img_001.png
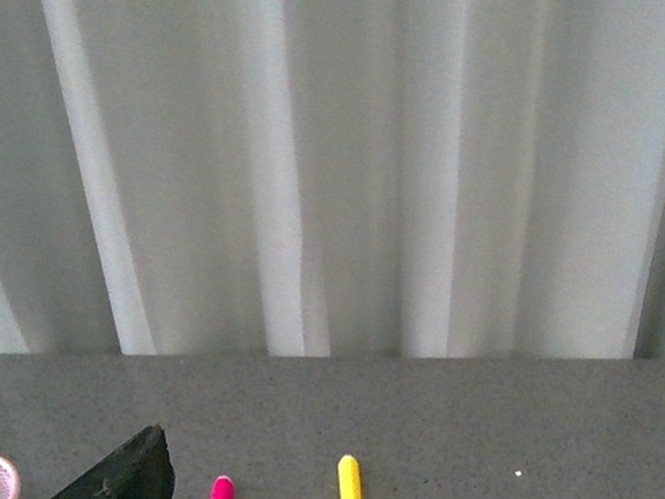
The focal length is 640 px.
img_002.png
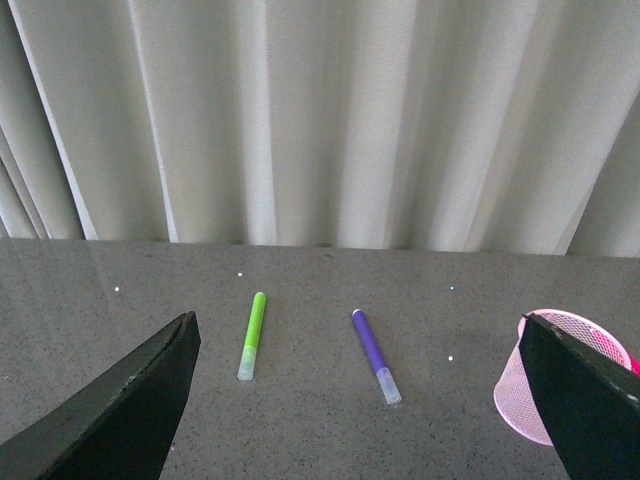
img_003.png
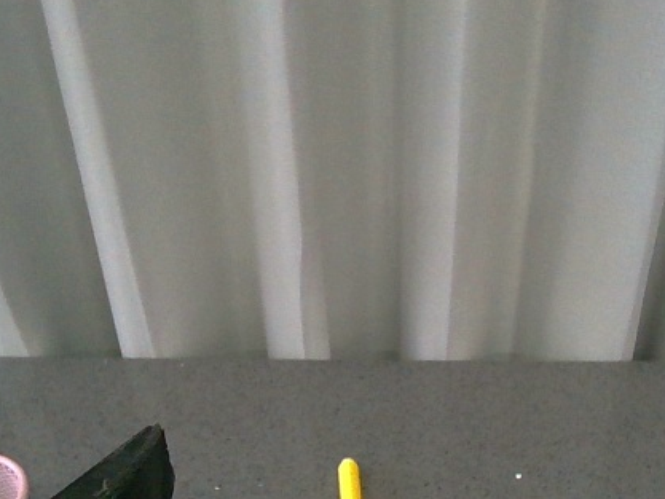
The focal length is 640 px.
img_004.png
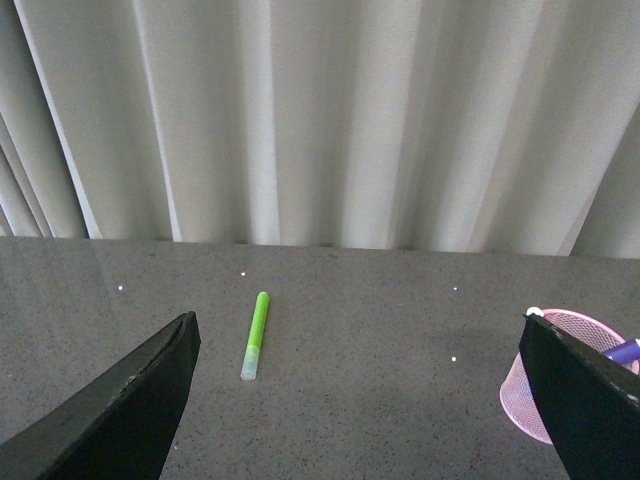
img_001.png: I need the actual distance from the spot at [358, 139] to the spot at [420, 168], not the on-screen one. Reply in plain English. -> Looks like 6.2 cm.
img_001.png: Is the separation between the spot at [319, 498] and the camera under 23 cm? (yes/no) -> no
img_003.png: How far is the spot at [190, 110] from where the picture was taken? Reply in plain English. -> 58.6 cm.
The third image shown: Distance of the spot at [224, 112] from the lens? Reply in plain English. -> Its depth is about 58.9 cm.
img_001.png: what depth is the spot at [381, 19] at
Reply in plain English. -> 53.7 cm, roughly.
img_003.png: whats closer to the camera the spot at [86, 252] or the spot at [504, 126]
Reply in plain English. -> I'd say the spot at [504, 126].
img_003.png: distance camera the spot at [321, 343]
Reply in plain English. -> The depth is 65.8 cm.
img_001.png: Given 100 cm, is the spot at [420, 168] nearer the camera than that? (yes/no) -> yes
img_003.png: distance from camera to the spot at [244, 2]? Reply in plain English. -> Approximately 52.3 cm.
